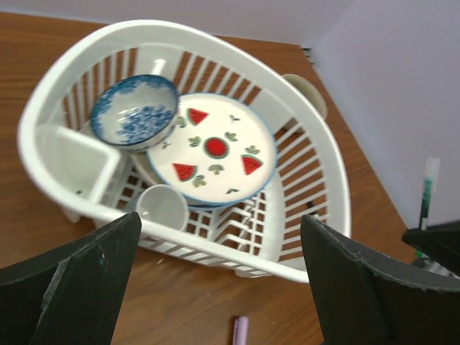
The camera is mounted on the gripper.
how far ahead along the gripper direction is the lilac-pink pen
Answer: Roughly 2.8 cm.
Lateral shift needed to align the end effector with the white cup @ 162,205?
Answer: Left 8.2 cm.
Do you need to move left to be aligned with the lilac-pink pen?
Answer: Nope.
